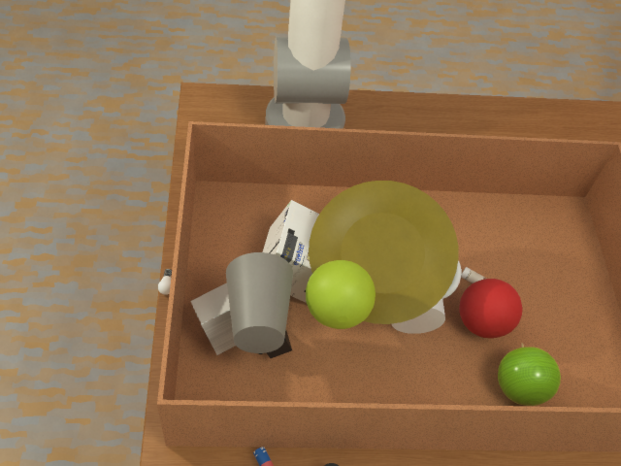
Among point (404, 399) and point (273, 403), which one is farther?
point (404, 399)

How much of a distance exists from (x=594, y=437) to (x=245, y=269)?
44.5 cm

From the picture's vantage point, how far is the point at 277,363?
2.990 ft

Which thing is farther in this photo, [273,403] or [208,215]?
[208,215]

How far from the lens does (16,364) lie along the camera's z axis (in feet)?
5.33

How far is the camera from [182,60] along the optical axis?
2.25 m

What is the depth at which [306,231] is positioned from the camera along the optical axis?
0.93m

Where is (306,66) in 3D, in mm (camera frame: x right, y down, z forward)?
(-6, -230, 1011)

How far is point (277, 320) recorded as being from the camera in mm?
793

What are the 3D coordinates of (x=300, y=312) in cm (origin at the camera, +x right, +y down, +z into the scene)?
(-1.3, 10.3, 95.7)

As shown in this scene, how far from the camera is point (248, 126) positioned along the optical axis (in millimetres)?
984

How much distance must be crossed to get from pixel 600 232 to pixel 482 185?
18.1 centimetres

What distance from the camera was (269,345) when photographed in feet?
2.65

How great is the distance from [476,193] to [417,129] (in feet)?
0.50

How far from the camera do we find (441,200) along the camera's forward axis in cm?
109.0

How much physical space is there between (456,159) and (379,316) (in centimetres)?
29.0

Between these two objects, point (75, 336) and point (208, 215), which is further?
point (75, 336)
